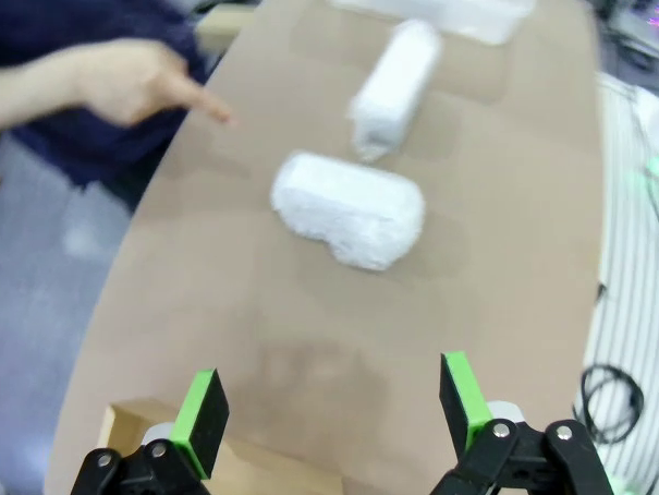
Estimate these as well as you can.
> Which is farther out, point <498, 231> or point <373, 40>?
point <373, 40>
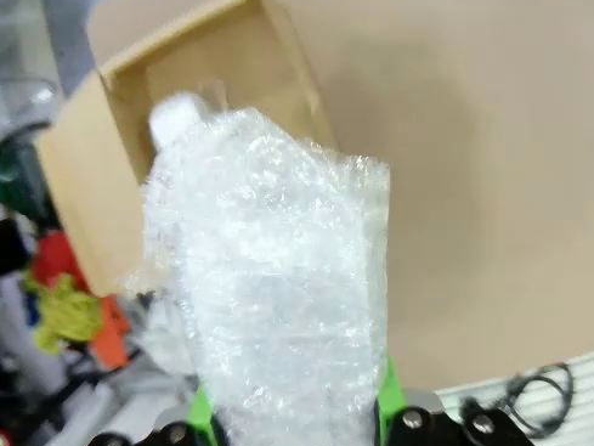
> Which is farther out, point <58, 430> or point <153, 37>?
point <58, 430>
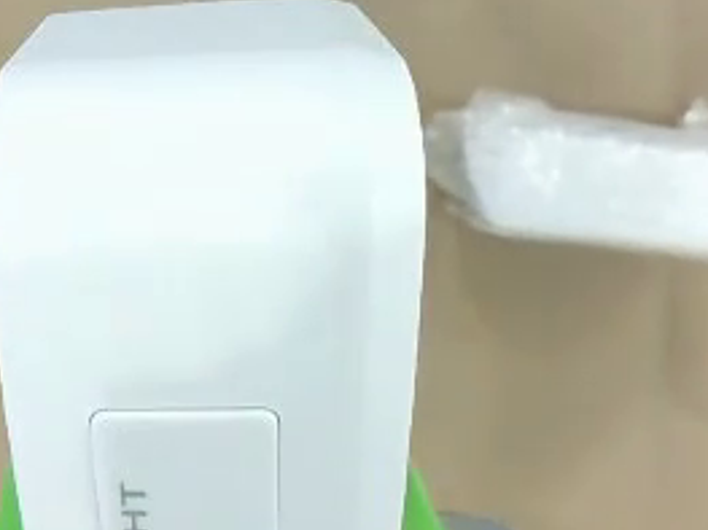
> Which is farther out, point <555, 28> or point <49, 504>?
point <555, 28>
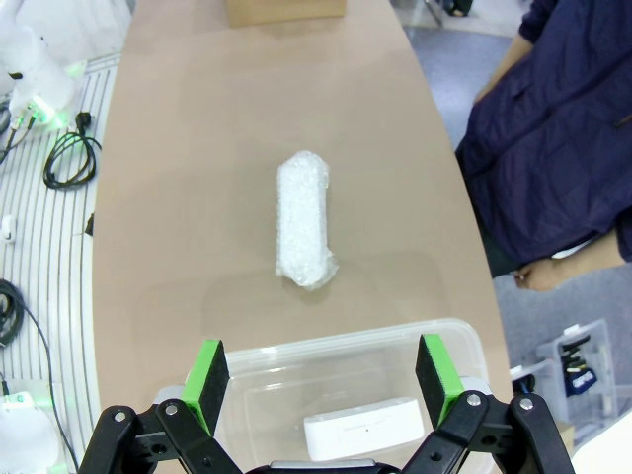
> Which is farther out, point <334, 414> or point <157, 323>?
point <157, 323>
